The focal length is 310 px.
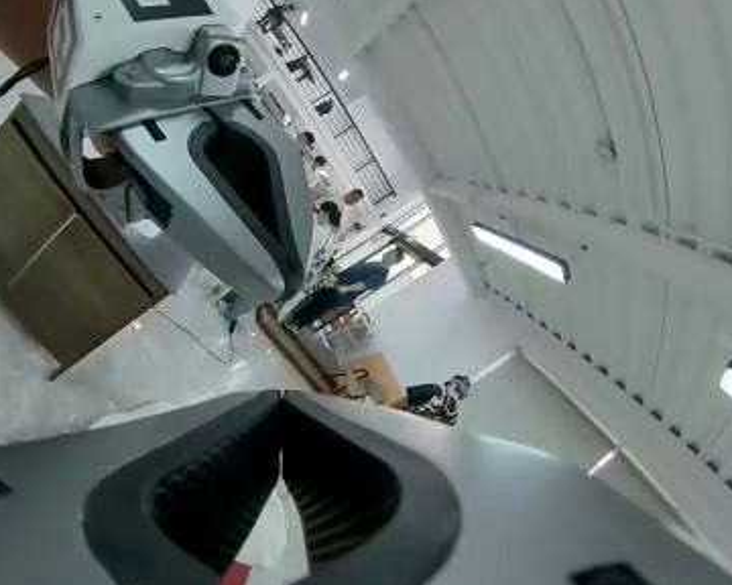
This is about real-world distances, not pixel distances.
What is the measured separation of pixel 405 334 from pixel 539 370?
6.293 feet

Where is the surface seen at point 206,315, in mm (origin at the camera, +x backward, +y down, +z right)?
(-2309, 223, -1294)

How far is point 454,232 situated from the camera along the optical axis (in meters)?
4.015

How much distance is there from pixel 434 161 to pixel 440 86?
1174mm

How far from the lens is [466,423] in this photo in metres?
3.585

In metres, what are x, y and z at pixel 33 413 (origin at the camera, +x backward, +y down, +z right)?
(-0.681, 0.505, -1.140)

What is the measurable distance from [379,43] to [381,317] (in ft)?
12.891

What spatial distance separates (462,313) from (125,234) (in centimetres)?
435.7

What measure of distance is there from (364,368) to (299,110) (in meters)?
5.581

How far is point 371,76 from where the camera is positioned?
2.943 metres

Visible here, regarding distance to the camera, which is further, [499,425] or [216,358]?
[499,425]

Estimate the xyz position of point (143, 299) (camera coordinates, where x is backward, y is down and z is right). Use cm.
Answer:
(-78.6, 4.1, -67.4)

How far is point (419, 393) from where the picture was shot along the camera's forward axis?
2.513m

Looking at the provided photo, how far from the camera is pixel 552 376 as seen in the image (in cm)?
332.1

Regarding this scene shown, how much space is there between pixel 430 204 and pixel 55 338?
3.782 meters

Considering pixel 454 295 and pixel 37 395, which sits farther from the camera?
pixel 454 295

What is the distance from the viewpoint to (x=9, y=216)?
0.522 metres

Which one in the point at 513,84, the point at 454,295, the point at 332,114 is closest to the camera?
the point at 513,84

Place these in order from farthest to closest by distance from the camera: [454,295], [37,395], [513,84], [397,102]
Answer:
[454,295], [397,102], [513,84], [37,395]

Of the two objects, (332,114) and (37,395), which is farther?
(332,114)

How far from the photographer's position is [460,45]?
5.924 feet

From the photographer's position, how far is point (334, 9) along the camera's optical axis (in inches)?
94.96

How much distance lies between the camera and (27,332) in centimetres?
76.4
